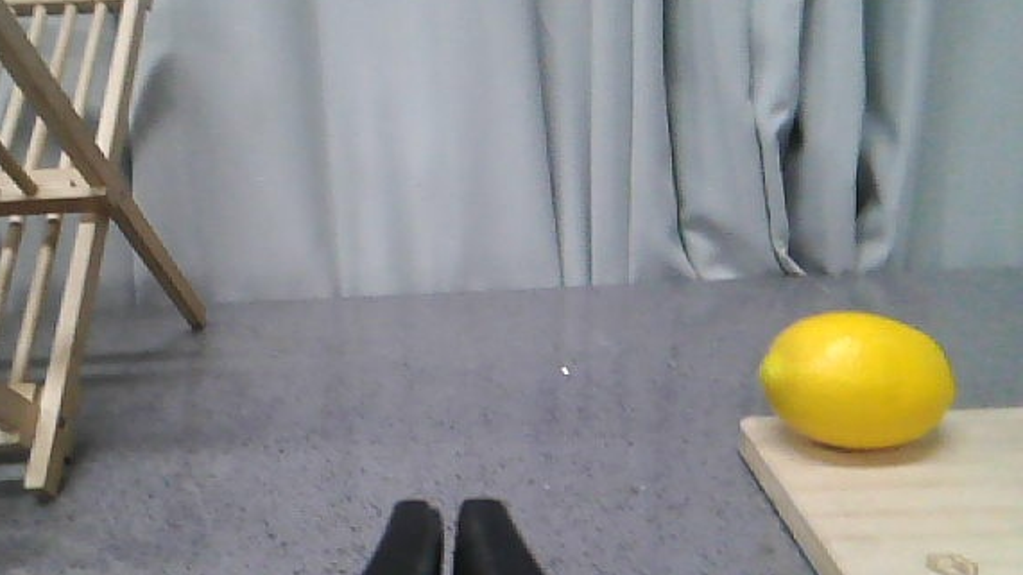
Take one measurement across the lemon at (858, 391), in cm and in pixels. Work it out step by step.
True span ≈ 6.2 cm
Edge pixels: (858, 312), (858, 450)
Span in the image = 450 − 312 = 138 px
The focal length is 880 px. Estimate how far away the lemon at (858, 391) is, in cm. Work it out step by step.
Depth = focal length × true span ÷ span in the image = 880 × 6.2 ÷ 138 = 39.5 cm
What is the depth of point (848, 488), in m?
0.388
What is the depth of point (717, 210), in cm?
74.9
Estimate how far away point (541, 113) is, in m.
0.743
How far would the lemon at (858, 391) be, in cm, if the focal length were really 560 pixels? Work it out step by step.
Depth = focal length × true span ÷ span in the image = 560 × 6.2 ÷ 138 = 25.2 cm
